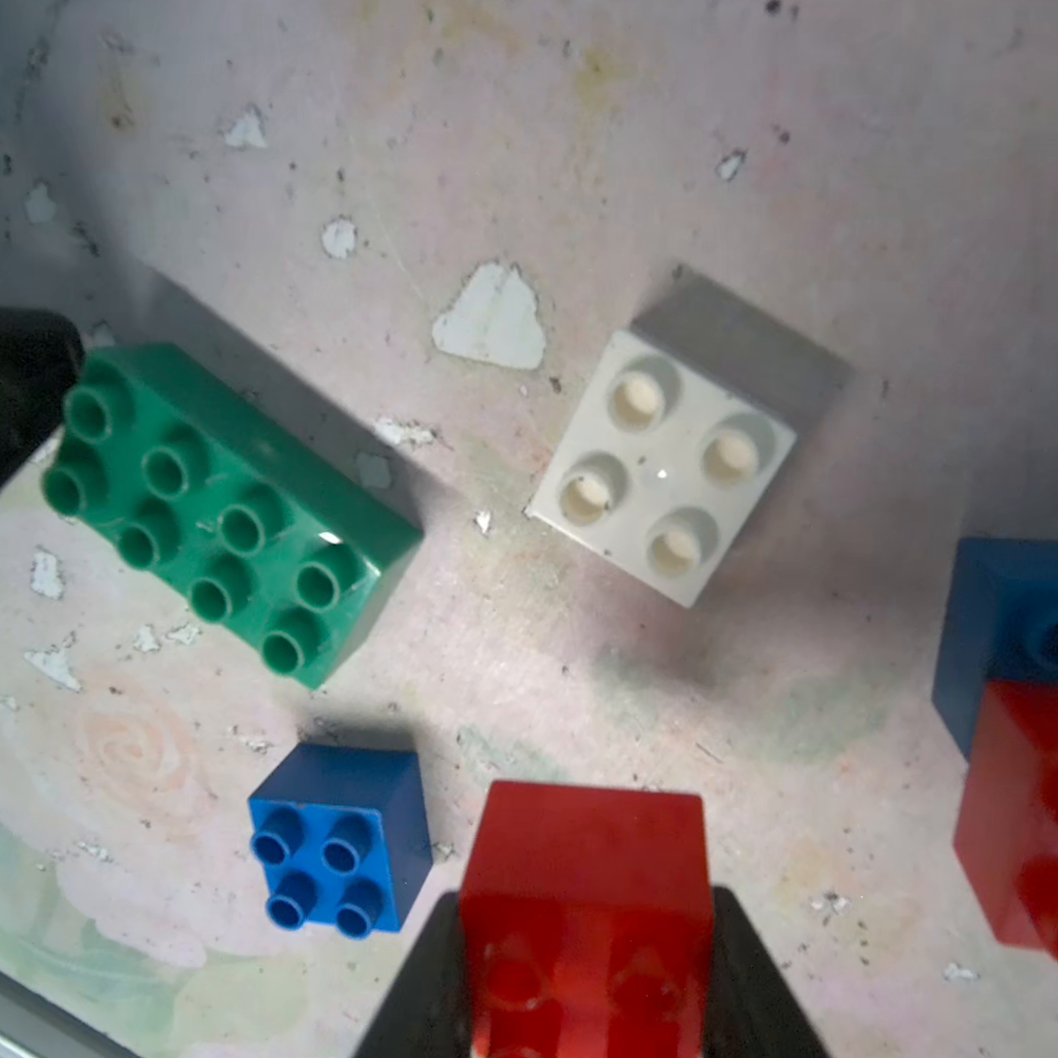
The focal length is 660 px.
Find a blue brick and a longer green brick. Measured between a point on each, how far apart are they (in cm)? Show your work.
Blue brick: pixel (338, 809), depth: about 14.0 cm
Longer green brick: pixel (202, 490), depth: about 12.2 cm
Difference in the image plane: about 6.5 cm
Depth difference = 14.0 - 12.2 = 1.8 cm
Distance = sqrt(difference in the image plane^2 + depth difference^2) = sqrt(6.5^2 + 1.8^2) = 6.7 cm
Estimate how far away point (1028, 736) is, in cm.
9.3
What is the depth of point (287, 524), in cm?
12.2
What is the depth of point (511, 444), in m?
0.129
